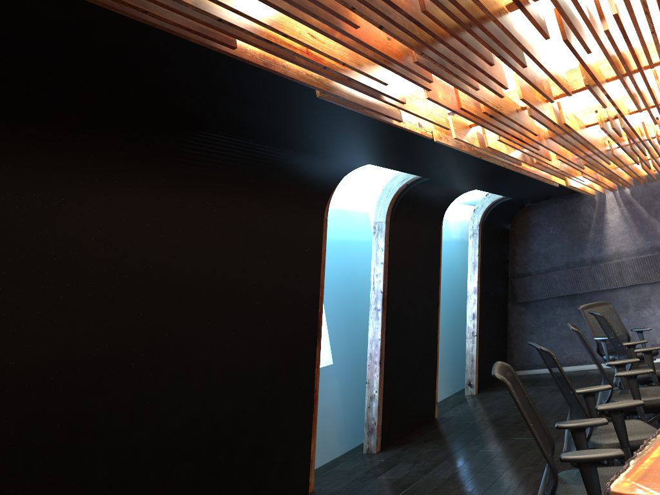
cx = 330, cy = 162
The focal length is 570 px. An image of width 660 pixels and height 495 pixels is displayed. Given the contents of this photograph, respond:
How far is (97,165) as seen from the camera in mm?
3703

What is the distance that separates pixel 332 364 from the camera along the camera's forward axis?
7.28 m

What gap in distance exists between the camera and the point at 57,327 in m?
3.52

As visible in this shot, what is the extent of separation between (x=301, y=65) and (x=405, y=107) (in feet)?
3.84

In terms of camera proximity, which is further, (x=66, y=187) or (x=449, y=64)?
(x=66, y=187)

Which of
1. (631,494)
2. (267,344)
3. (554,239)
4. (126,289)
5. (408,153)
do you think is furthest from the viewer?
(554,239)

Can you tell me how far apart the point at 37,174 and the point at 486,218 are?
788 cm

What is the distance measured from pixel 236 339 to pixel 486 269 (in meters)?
6.22

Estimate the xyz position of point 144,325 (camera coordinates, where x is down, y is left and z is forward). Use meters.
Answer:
(1.17, 1.33, 4.05)

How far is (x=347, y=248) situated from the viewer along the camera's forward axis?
8353 mm

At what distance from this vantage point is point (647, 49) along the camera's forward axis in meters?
3.53

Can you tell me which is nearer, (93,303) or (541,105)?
(93,303)

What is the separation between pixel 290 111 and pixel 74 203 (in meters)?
1.52

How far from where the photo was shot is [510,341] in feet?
35.4

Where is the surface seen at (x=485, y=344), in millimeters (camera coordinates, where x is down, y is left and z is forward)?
(3156, -2702, 9813)

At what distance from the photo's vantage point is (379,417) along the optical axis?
6806 millimetres

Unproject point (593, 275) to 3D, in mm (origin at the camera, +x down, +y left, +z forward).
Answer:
(2016, -4716, 10100)

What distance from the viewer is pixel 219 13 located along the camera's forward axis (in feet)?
7.73

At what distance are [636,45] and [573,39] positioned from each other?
2.26 m

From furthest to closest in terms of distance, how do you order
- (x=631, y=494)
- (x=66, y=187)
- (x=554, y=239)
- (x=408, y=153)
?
1. (x=554, y=239)
2. (x=408, y=153)
3. (x=66, y=187)
4. (x=631, y=494)

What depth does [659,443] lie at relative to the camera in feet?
8.82

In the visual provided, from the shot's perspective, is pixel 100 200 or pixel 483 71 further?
pixel 100 200

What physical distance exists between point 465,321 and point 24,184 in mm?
9401
